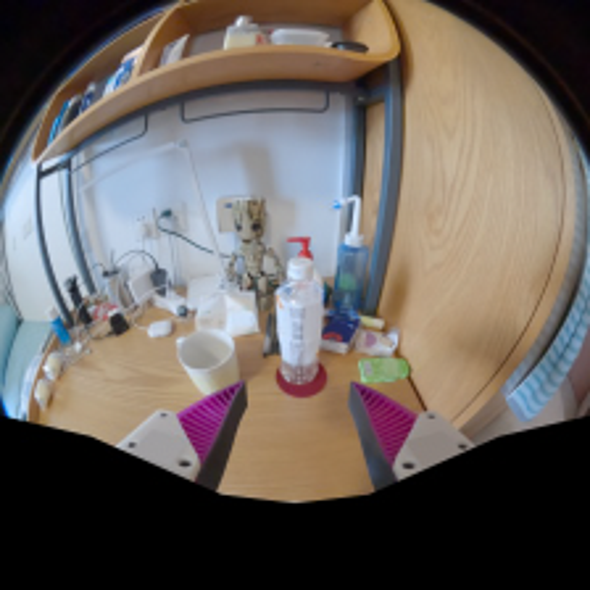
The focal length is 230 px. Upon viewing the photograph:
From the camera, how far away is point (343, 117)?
436 mm

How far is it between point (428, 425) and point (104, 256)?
826mm

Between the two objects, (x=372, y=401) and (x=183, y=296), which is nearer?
(x=372, y=401)

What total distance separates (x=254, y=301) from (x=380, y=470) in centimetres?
41.3

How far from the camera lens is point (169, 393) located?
325 millimetres

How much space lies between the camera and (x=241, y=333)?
17.81 inches

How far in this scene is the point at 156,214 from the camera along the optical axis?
0.50 metres

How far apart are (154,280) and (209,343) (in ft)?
0.94

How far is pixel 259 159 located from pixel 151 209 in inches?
12.23

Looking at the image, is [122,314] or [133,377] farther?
[122,314]

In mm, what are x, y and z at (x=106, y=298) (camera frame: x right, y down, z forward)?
(-609, 17, 546)

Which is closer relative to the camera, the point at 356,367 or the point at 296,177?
the point at 356,367

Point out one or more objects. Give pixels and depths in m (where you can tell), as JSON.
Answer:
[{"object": "white cup", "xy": [206, 359], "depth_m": 0.365}, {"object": "shelf", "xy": [225, 75]}, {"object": "wooden desk", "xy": [119, 396], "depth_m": 0.296}, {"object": "red cap", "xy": [301, 246]}, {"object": "spray bottle", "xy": [351, 269], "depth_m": 0.451}]

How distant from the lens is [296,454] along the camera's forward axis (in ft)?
0.84

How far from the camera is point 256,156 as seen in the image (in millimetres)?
473

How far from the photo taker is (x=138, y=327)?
18.04 inches

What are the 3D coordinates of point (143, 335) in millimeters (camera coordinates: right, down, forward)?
(-351, 97, 437)

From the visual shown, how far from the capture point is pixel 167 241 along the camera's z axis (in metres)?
0.55
